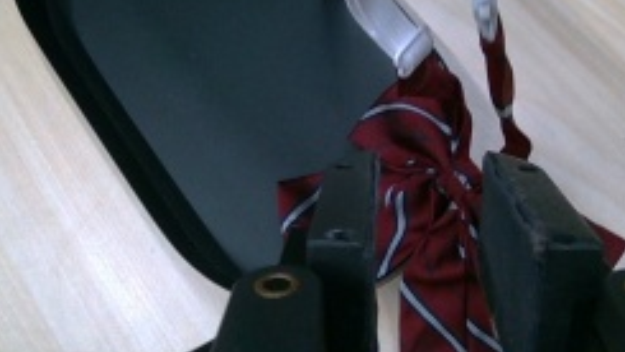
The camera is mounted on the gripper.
less depth (point [455, 177] vs point [167, 182]):
Point [455, 177]
point [521, 85] z-depth:
280 mm
point [475, 274] camera depth:
223 mm
